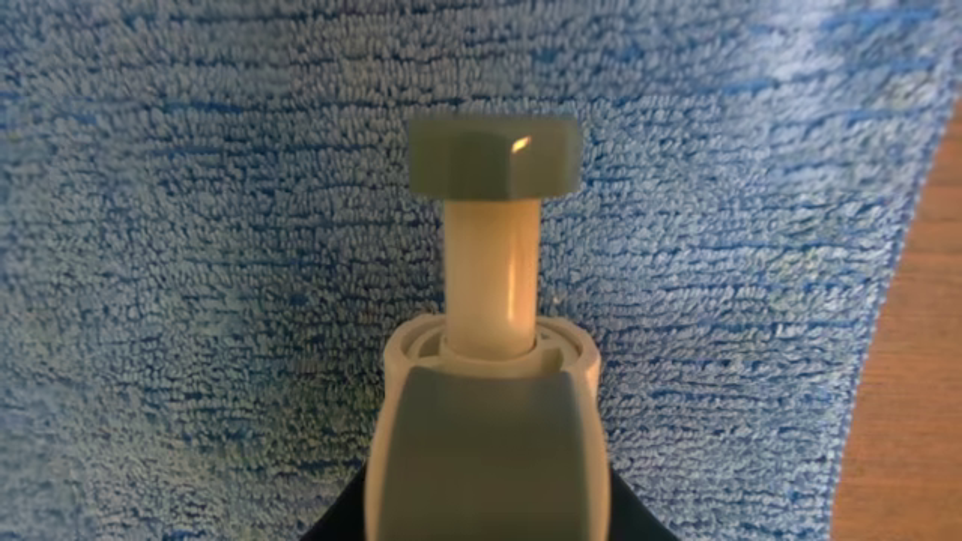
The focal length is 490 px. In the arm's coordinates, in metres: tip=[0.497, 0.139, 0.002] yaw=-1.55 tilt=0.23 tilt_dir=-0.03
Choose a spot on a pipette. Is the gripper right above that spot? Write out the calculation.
Pipette: at (489, 430)
Spot straight below the gripper: (473, 445)
Offset right in the picture ≈ 0.004 m
Offset up in the picture ≈ 0.021 m
Picture right, in the arm's axes = (cos(yaw), sin(yaw)) = (cos(-1.55), sin(-1.55)) = (0.021, -1.000)
Picture up, in the arm's axes = (-sin(yaw), cos(yaw)) = (1.000, 0.021)
Move = offset right × picture right + offset up × picture up = 0.004 × (0.021, -1.000) + 0.021 × (1.000, 0.021) = (0.021, -0.004) m
New position = tip + move = (0.497, 0.139) + (0.021, -0.004) = (0.518, 0.135) m
Length of the move = √(0.021² + (-0.004)²) = 0.021 m
Lined up (within 0.02 m)? 0.021 ≥ 0.02, so no
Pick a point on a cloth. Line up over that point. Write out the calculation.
Cloth: at (182, 226)
Spot straight below the gripper: (473, 445)
Offset right in the picture ≈ -0.054 m
Offset up in the picture ≈ 0.045 m
Picture right, in the arm's axes = (cos(yaw), sin(yaw)) = (cos(-1.55), sin(-1.55)) = (0.021, -1.000)
Picture up, in the arm's axes = (-sin(yaw), cos(yaw)) = (1.000, 0.021)
Move = offset right × picture right + offset up × picture up = -0.054 × (0.021, -1.000) + 0.045 × (1.000, 0.021) = (0.044, 0.055) m
New position = tip + move = (0.497, 0.139) + (0.044, 0.055) = (0.541, 0.194) m
Length of the move = √(0.044² + 0.055²) = 0.070 m
Already lined up (within 0.02 m)? 0.070 ≥ 0.02, so no
